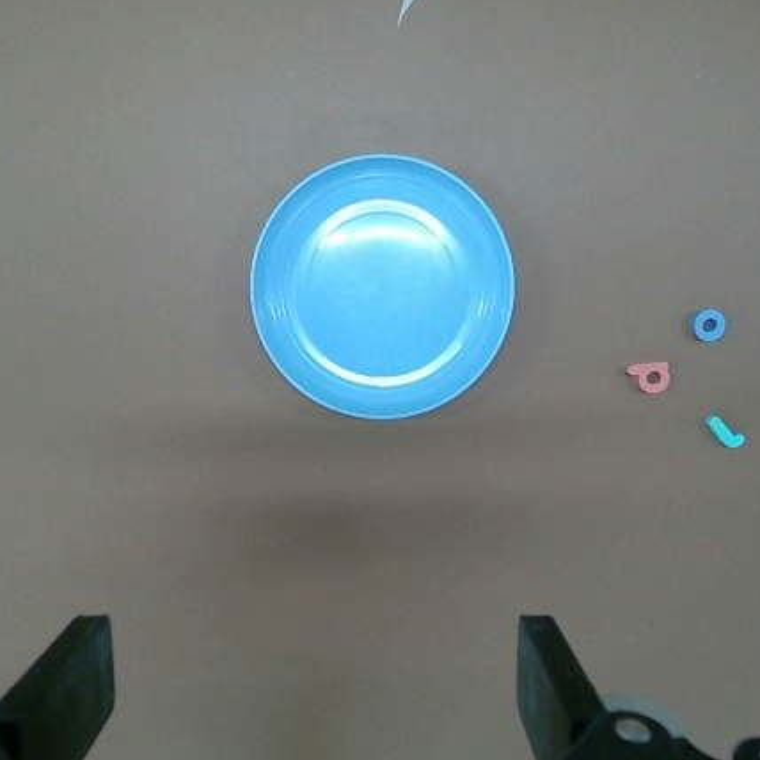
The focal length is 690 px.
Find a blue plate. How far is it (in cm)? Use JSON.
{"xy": [380, 263], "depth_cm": 53.1}
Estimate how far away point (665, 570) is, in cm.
56.7
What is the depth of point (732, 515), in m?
0.561
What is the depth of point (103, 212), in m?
0.532
